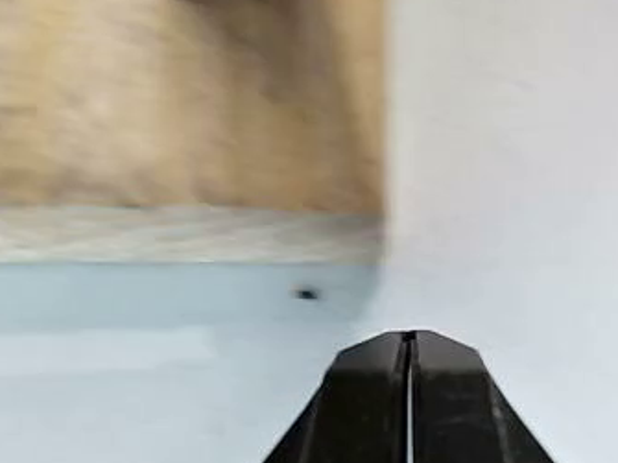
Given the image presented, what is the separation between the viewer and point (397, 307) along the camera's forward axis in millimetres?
106

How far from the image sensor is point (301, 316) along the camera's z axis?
0.10 m

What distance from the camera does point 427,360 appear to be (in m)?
0.07

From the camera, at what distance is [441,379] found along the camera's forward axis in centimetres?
7.0
